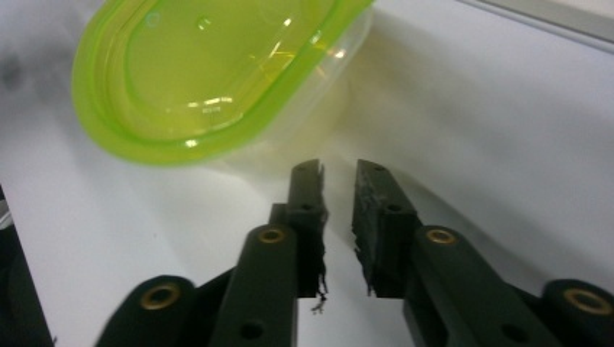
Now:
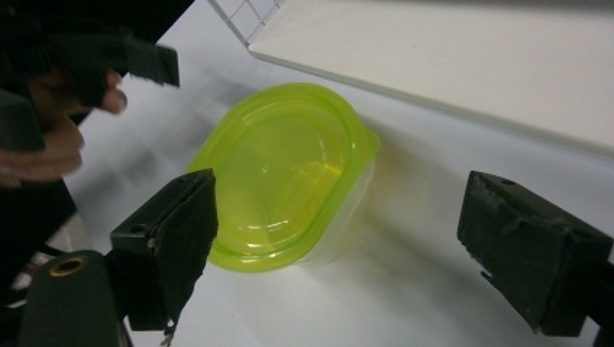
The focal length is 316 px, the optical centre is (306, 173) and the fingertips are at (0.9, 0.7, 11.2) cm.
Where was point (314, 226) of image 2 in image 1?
[263, 105]
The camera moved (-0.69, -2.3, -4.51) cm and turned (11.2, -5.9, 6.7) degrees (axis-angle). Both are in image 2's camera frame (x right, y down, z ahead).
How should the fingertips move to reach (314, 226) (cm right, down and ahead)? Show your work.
Same point in image 1: (263, 105)
Lens distortion: small
Corrected for the turn = (263, 105) rotated by (-11.2, 5.9, -6.7) degrees = (293, 171)
Shift in y = 171 − 226 = -55 px
Pixels from centre = 171 − 173 = -2 px
Depth = (focal length × move down − pixels from centre × move ahead) ÷ shift = (316 × (-2.3) − (-2) × (-4.51)) ÷ (-55) = (-726.8 − 9.02) ÷ (-55) = -735.82 ÷ (-55) = 13.4 cm
Right of the camera = (x − centre x) × depth ÷ focal length = (314 − 306) × 13.4 ÷ 316 = 0.3 cm
Down from the camera = (y − centre y) × depth ÷ focal length = (226 − 173) × 13.4 ÷ 316 = 2.2 cm
From the fingertips = (right, down, depth) − fingertips = (0.3, 2.2, 13.4) − (0.9, 0.7, 11.2) = (-0.6, 1.5, 2.2) cm
Between the fingers? no
